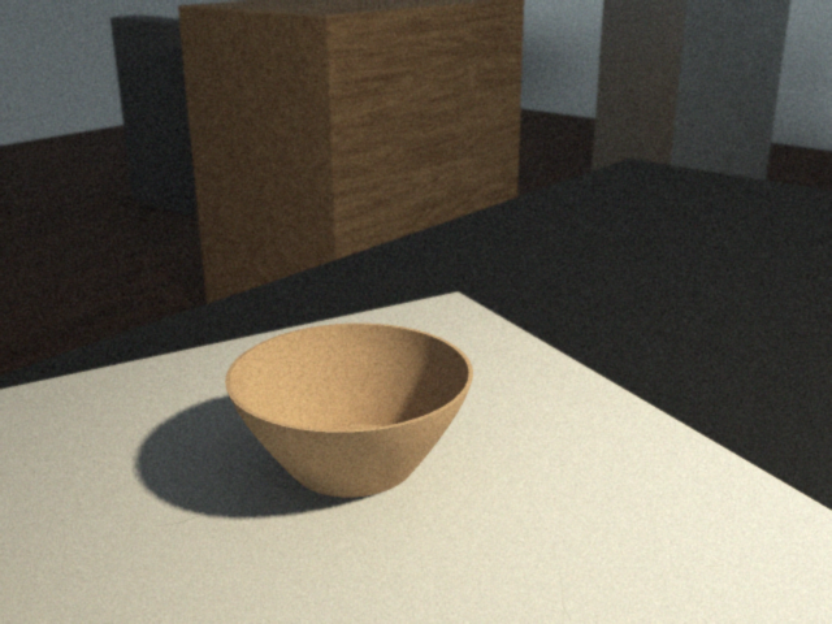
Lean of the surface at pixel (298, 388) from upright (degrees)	30
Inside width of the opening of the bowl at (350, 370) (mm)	116
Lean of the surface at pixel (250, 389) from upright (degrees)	26
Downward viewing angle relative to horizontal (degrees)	22
